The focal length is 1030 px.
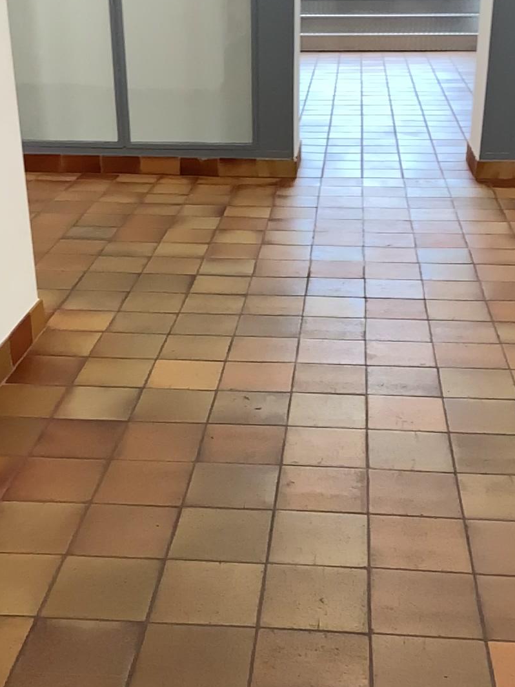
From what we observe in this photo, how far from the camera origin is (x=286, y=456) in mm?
3039

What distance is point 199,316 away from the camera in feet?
13.6

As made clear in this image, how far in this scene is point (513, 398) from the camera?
11.2 feet

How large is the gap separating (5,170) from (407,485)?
70.3 inches

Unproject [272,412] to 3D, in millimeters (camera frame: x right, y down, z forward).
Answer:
(46, 224, 3314)

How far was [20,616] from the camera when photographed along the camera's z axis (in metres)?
2.35

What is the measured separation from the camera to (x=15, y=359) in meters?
3.68

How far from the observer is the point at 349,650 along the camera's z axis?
2.23m

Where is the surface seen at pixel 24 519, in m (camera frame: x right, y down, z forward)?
(-0.62, 0.47, 2.73)

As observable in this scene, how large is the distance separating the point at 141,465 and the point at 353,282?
5.93 feet

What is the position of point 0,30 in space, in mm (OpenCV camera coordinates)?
(-878, -1069, 3546)

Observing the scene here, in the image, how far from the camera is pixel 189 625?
2319 mm

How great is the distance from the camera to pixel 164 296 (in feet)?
14.3

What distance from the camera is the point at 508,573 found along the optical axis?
8.18 feet
